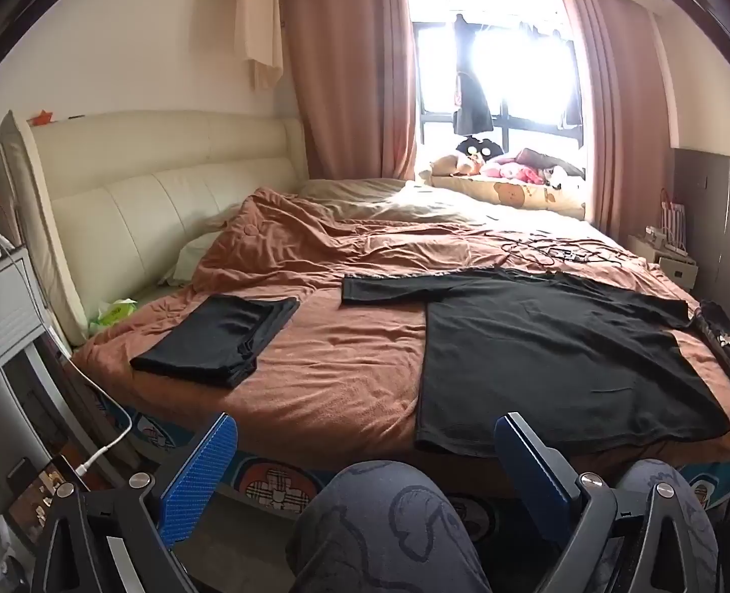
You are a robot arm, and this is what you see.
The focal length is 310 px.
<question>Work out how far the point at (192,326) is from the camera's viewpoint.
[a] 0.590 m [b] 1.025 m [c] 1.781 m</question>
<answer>a</answer>
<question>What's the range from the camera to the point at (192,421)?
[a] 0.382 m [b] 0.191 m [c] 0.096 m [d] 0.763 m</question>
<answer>a</answer>
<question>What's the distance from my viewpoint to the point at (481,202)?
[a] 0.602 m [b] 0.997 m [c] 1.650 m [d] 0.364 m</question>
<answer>c</answer>
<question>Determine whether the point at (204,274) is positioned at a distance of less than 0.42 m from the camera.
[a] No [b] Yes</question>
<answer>a</answer>
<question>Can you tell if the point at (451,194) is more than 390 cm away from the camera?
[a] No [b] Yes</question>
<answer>a</answer>
